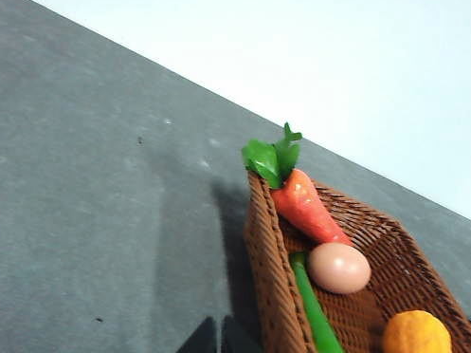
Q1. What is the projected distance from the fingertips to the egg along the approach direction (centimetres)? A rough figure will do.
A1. 23 centimeters

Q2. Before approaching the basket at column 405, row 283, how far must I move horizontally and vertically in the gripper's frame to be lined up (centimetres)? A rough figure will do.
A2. 18 centimeters to the right / 13 centimeters down

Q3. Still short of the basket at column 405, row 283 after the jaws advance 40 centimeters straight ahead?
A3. Nope

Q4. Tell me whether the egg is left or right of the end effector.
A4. Right

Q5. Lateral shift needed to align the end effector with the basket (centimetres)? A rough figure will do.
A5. 18 centimeters to the right

